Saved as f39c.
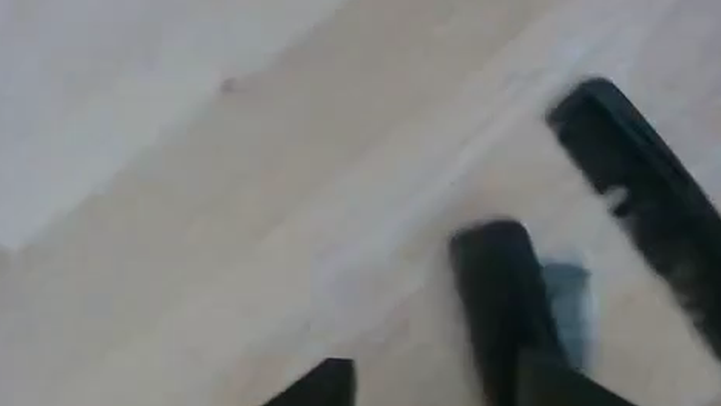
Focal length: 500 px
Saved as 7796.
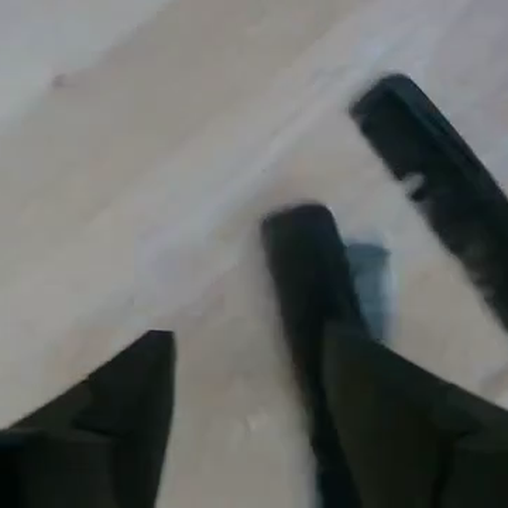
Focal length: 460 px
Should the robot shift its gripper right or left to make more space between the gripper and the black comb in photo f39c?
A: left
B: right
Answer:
A: left
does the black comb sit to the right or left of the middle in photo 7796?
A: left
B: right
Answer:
B: right
